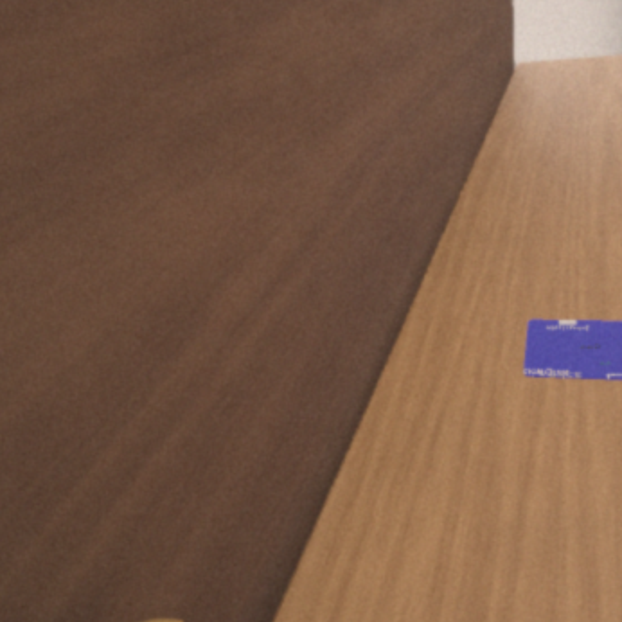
Query: From where this photo was taken, how far away is the card at 617,351, in millimeters? Number only.
Result: 330
Query: Which is closer: point 126,389, point 586,588?
Result: point 126,389
Query: Depth check: is point 281,423 in front of point 522,337 from the camera's point of view?
Result: yep
